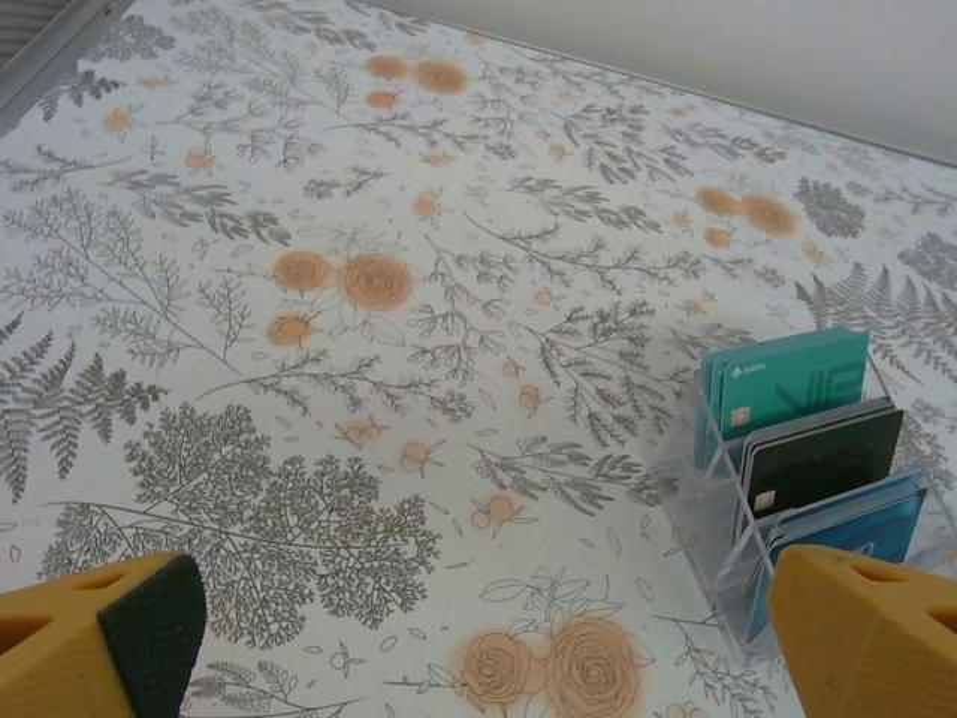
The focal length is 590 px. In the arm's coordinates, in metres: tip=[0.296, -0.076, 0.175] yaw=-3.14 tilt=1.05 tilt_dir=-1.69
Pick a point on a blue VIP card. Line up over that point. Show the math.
Blue VIP card: at (878, 531)
Spot straight below the gripper: (401, 682)
Offset right in the image ≈ 0.204 m
Offset up in the image ≈ 0.057 m
Image right, in the arm's axes = (cos(yaw), sin(yaw)) = (cos(-3.14), sin(-3.14)) = (-1.000, -0.002)
Image up, in the arm's axes = (-sin(yaw), cos(yaw)) = (0.002, -1.000)
Move = offset right × image right + offset up × image up = 0.204 × (-1.000, -0.002) + 0.057 × (0.002, -1.000) = (-0.204, -0.057) m
Target = tip + move = (0.296, -0.076) + (-0.204, -0.057) = (0.092, -0.133) m
Distance to move = √((-0.204)² + (-0.057)²) = 0.212 m
Lined up to begin with (within 0.02 m)? 0.212 ≥ 0.02, so no
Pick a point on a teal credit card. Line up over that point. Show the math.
Teal credit card: at (779, 385)
Spot straight below the gripper: (401, 682)
Offset right in the image ≈ 0.159 m
Offset up in the image ≈ 0.115 m
Image right, in the arm's axes = (cos(yaw), sin(yaw)) = (cos(-3.14), sin(-3.14)) = (-1.000, -0.002)
Image up, in the arm's axes = (-sin(yaw), cos(yaw)) = (0.002, -1.000)
Move = offset right × image right + offset up × image up = 0.159 × (-1.000, -0.002) + 0.115 × (0.002, -1.000) = (-0.159, -0.115) m
Target = tip + move = (0.296, -0.076) + (-0.159, -0.115) = (0.137, -0.191) m
Distance to move = √((-0.159)² + (-0.115)²) = 0.196 m
Lined up to begin with (within 0.02 m)? 0.196 ≥ 0.02, so no
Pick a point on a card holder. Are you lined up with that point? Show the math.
Card holder: at (706, 501)
Spot straight below the gripper: (401, 682)
Offset right in the image ≈ 0.129 m
Offset up in the image ≈ 0.070 m
Image right, in the arm's axes = (cos(yaw), sin(yaw)) = (cos(-3.14), sin(-3.14)) = (-1.000, -0.002)
Image up, in the arm's axes = (-sin(yaw), cos(yaw)) = (0.002, -1.000)
Move = offset right × image right + offset up × image up = 0.129 × (-1.000, -0.002) + 0.070 × (0.002, -1.000) = (-0.129, -0.070) m
Target = tip + move = (0.296, -0.076) + (-0.129, -0.070) = (0.167, -0.146) m
Distance to move = √((-0.129)² + (-0.070)²) = 0.147 m
Lined up (within 0.02 m)? 0.147 ≥ 0.02, so no
